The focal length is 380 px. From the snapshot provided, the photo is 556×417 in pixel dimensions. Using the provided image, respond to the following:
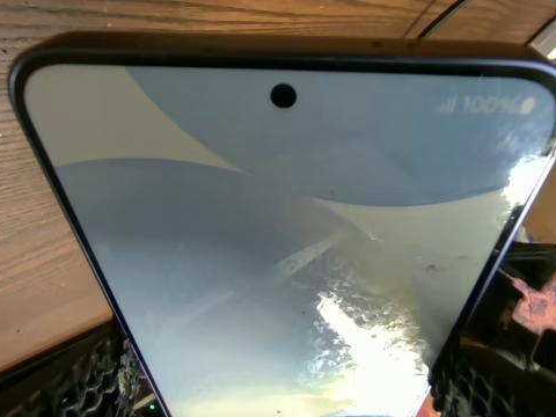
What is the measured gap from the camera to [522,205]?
0.061m

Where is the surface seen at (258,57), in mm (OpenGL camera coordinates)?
(-2, 20, -50)

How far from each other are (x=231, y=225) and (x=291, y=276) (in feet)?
0.054

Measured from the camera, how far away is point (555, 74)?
49 mm

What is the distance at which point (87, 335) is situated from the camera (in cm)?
36.5

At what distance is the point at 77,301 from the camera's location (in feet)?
0.949

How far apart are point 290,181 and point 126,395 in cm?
6.5

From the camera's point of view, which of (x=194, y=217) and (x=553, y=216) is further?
(x=553, y=216)

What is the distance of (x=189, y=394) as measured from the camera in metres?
0.101

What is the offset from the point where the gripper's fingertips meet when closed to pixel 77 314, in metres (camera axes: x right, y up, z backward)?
(-0.166, -0.052, -0.216)

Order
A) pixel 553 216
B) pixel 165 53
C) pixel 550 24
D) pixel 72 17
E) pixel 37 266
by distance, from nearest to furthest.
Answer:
pixel 165 53 < pixel 72 17 < pixel 37 266 < pixel 550 24 < pixel 553 216

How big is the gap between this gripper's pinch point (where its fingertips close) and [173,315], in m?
0.030

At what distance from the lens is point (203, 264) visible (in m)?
0.074

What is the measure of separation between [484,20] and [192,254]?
1.032 ft

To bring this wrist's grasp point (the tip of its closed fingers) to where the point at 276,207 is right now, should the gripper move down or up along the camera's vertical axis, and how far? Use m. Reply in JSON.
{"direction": "up", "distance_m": 0.034}

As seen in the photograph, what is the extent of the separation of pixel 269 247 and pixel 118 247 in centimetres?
2.8

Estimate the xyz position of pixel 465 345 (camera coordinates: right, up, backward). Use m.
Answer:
(0.041, -0.030, -0.081)

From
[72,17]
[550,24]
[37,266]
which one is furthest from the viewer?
[550,24]

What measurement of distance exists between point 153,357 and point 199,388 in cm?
1.7

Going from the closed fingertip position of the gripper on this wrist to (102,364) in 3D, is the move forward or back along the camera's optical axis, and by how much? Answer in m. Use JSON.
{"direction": "back", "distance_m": 0.019}

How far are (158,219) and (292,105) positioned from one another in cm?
3.2

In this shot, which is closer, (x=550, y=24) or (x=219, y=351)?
(x=219, y=351)

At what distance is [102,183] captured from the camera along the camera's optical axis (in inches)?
2.45

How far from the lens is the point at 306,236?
0.223 ft

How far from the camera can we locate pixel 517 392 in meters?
0.061

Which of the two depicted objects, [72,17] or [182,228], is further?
[72,17]

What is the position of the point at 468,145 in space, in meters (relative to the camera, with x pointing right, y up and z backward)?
(0.029, 0.010, -0.055)
